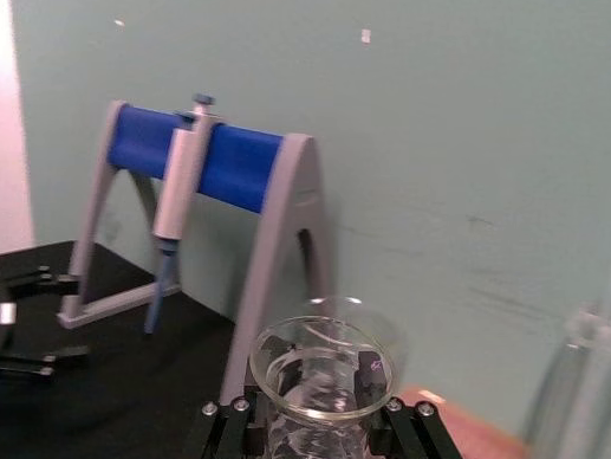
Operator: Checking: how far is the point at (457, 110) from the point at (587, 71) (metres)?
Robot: 0.094 metres.
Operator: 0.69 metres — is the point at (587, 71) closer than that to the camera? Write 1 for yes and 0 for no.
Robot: 1
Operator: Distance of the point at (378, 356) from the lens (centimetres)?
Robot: 15.8 centimetres.
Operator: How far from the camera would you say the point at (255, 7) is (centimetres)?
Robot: 50.0 centimetres.
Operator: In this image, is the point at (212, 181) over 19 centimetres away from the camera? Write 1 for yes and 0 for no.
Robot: 1
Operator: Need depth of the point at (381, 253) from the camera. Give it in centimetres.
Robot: 45.8 centimetres.
